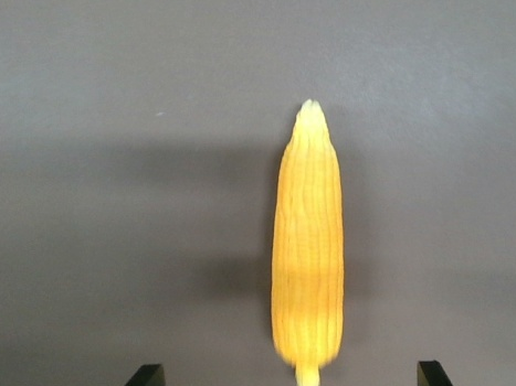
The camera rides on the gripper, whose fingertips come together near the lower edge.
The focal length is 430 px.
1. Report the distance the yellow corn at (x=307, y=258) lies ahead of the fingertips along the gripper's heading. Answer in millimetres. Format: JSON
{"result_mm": 109}
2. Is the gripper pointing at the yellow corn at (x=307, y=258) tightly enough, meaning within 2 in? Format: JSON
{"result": true}
